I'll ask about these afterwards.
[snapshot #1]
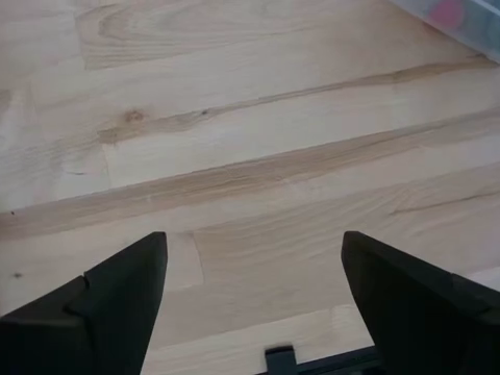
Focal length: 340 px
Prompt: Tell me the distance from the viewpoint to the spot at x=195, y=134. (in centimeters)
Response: approximately 27.4 cm

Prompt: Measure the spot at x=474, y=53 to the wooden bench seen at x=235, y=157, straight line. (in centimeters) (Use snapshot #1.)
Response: approximately 22.1 cm

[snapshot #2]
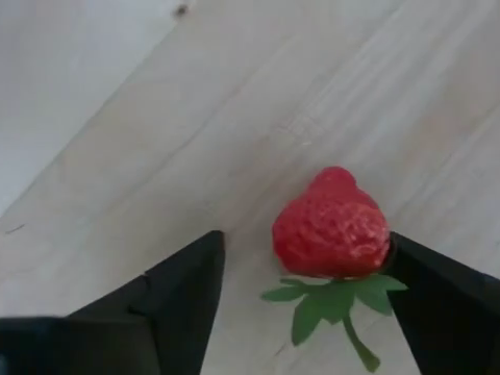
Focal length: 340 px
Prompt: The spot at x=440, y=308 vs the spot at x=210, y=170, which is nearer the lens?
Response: the spot at x=440, y=308

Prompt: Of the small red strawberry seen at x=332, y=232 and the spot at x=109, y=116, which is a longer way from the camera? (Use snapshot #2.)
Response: the spot at x=109, y=116

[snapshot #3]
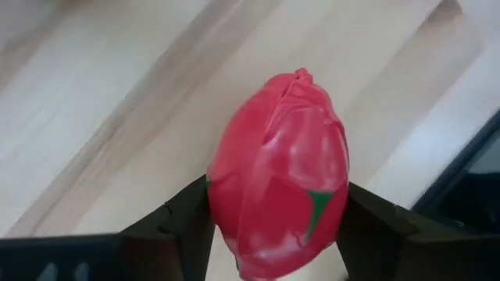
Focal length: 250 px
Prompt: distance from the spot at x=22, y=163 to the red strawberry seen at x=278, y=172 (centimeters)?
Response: approximately 12.2 cm

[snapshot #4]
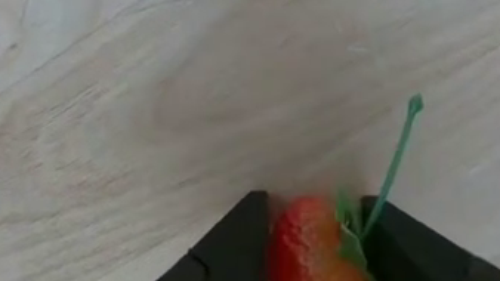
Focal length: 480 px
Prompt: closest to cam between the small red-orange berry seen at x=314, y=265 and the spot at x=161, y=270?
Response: the small red-orange berry seen at x=314, y=265

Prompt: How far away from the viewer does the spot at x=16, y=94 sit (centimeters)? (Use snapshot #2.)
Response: approximately 10.6 cm

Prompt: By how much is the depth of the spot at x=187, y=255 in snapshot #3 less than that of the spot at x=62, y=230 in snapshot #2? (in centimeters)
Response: 4.2 cm

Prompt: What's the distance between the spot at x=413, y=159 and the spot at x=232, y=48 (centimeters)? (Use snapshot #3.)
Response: approximately 13.7 cm

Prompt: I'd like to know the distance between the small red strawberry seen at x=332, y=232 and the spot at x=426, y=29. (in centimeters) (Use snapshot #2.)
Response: approximately 7.3 cm

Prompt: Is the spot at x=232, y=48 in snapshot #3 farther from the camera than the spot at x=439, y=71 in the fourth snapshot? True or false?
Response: true

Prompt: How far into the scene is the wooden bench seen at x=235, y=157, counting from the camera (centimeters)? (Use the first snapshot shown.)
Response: approximately 27.9 cm

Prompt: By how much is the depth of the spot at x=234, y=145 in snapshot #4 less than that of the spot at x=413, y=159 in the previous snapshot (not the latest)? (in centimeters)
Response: 6.1 cm

